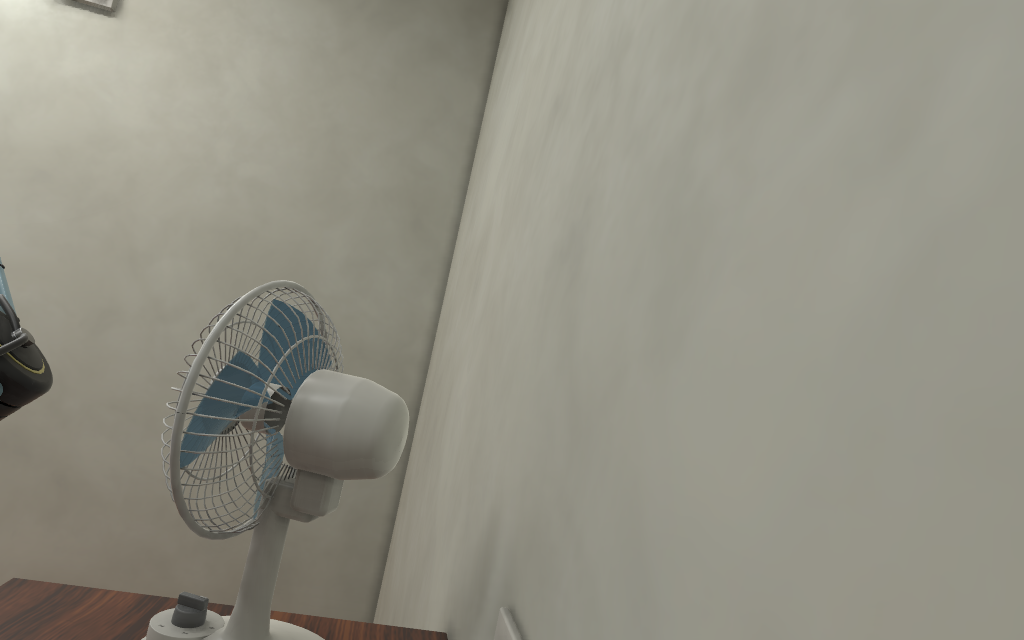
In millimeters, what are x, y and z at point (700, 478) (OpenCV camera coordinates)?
(90, 75, 301)

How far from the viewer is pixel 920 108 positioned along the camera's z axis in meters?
0.215

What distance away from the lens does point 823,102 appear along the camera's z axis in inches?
10.62

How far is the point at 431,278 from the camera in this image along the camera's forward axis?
2.209 meters

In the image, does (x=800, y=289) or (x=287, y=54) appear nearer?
(x=800, y=289)

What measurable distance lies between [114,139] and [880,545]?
239.2 centimetres

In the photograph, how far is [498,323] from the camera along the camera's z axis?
3.170ft

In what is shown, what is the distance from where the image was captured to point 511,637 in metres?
0.513

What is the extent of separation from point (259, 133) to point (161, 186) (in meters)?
0.355

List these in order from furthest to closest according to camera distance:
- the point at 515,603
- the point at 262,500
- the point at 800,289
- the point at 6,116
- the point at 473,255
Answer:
the point at 6,116 → the point at 473,255 → the point at 262,500 → the point at 515,603 → the point at 800,289

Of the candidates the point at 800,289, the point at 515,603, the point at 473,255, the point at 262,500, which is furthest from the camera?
the point at 473,255

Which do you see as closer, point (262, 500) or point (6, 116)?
point (262, 500)

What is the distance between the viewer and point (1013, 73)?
182 mm

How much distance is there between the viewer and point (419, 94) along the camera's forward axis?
222.3 cm

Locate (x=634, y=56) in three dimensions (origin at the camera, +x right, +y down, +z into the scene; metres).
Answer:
(0.109, -0.235, 0.563)

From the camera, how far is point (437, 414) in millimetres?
1561

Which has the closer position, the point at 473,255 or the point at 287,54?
the point at 473,255

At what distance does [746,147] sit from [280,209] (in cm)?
202.5

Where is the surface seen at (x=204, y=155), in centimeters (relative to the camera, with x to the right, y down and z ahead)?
(-101.2, -54.1, 207.9)

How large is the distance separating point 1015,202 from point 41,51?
2575 millimetres

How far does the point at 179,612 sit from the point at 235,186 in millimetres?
1736

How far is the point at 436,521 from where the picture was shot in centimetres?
115.9

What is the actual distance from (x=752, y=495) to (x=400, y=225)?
6.680 feet
